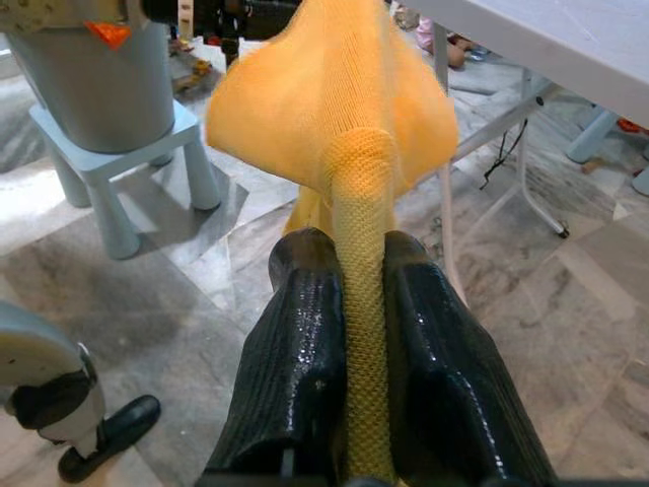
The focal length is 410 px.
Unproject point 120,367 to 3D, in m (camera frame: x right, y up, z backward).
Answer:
(-0.439, -0.277, -0.887)

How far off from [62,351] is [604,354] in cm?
116.4

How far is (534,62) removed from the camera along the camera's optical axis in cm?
50.0

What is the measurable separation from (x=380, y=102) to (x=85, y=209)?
4.041 ft

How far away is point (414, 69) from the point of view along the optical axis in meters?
0.131

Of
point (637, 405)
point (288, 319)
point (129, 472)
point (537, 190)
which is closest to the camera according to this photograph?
point (288, 319)

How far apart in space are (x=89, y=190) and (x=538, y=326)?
3.716ft

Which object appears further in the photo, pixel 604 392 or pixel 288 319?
pixel 604 392

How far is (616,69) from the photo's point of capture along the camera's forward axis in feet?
1.471

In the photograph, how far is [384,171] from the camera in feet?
0.280

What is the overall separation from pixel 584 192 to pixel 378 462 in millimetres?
1618

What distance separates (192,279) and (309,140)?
0.992m

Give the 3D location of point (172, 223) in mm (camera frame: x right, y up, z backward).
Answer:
(-413, 43, -1131)

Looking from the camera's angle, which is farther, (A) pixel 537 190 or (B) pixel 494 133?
(A) pixel 537 190

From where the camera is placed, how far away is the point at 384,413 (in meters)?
0.064

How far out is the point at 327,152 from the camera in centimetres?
9.1

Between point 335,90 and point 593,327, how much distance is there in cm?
123.1

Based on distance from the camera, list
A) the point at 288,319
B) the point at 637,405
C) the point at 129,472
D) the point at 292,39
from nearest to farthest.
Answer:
the point at 288,319, the point at 292,39, the point at 129,472, the point at 637,405

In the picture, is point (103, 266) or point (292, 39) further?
point (103, 266)

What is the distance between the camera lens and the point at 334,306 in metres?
0.064

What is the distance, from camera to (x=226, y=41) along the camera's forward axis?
0.309 m

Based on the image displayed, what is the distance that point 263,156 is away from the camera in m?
0.129

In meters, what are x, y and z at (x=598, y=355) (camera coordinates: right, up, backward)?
(0.691, -0.291, -1.025)
